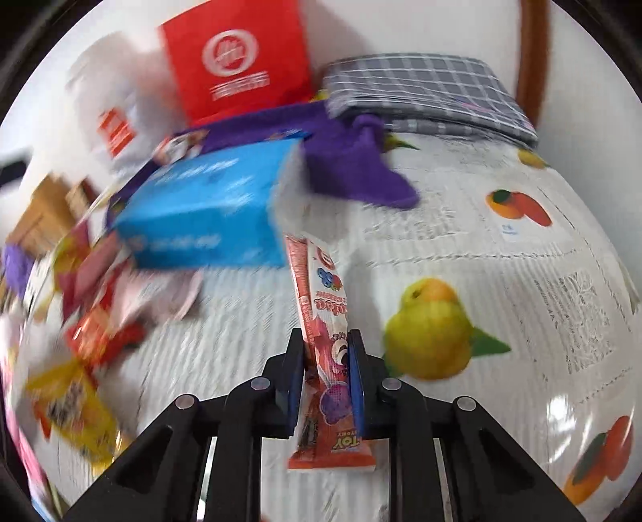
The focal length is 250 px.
Relative to the spot at (393, 386), the spot at (444, 314) is further back by 2 inches.
In the real scene, the spot at (169, 301) and the fruit-print cloth at (461, 224) are separated by 9 inches, point to point.
The long red-pink snack packet at (321, 313) sits 4 inches from the camera.
The z-distance from the camera to the fruit-print cloth at (461, 224) is 7 inches.
Looking through the camera, the spot at (390, 182) is about 7 inches away.
The straight-line distance between the spot at (390, 182) and the long red-pink snack packet at (321, 313) is 5 inches.
